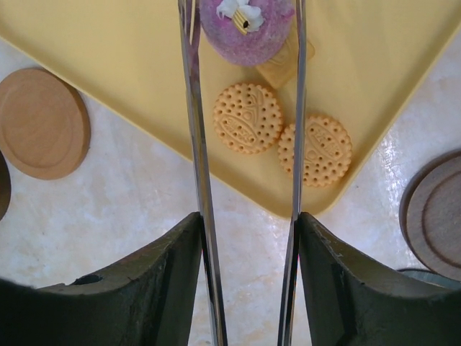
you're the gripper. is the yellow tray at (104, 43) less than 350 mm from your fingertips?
Yes.
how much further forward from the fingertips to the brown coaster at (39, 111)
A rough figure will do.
119 mm.
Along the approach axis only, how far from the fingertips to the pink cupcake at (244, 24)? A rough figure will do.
76 mm.
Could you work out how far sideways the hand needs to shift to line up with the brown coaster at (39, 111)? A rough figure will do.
Left by 172 mm.
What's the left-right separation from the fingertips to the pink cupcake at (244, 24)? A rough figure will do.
Left by 3 mm.
